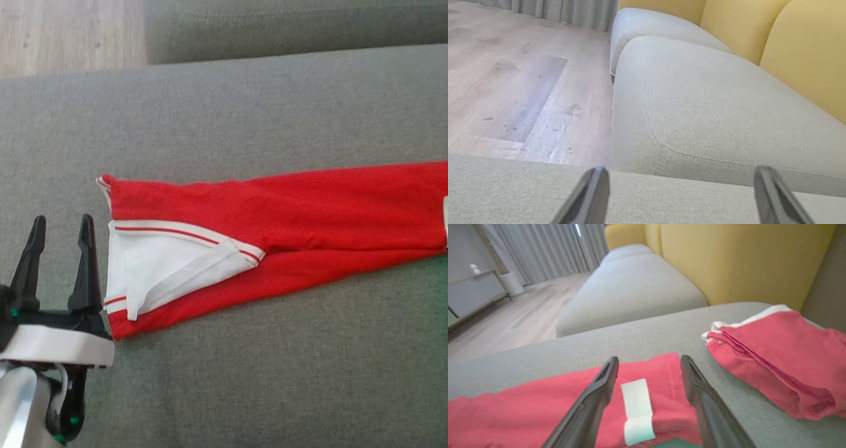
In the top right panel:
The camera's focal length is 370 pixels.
| lens-to-point (508, 125) distance | 4.3 feet |
| point (682, 51) distance from lens | 4.1 feet |
| point (525, 98) → point (508, 125) length | 1.0 feet |
| point (525, 98)/point (674, 219) closer to camera | point (674, 219) |
| camera proximity point (464, 10) vs point (460, 76) | point (460, 76) |
